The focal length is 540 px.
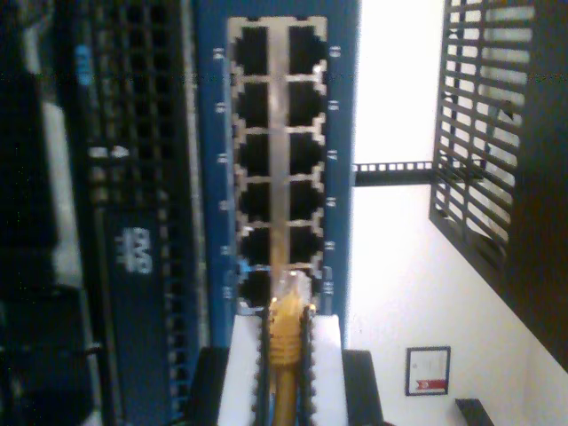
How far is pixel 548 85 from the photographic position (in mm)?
345

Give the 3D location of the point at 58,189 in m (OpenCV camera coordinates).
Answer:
(-0.060, -0.005, 0.141)

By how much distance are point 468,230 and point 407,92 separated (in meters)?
1.594

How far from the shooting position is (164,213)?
148 millimetres

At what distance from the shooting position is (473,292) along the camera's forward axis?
11.341 ft

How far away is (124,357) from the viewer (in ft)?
0.522

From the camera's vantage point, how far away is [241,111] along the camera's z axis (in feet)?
0.494

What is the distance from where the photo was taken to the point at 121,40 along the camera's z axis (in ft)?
0.438

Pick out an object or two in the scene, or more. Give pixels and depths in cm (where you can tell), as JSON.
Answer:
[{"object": "cable", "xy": [284, 341]}, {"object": "blue switch", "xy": [282, 169], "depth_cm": 15.6}]

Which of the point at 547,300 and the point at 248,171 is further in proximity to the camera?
the point at 547,300

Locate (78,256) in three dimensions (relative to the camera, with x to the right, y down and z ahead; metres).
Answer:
(-0.057, 0.013, 0.148)

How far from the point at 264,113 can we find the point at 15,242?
75mm

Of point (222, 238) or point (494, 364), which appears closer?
point (222, 238)

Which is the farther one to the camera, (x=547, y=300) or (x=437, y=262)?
(x=437, y=262)

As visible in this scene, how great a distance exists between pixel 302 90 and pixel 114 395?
0.106 meters

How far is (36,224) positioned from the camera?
5.63 inches

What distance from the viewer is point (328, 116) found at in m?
0.152

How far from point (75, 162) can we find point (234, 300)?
62mm
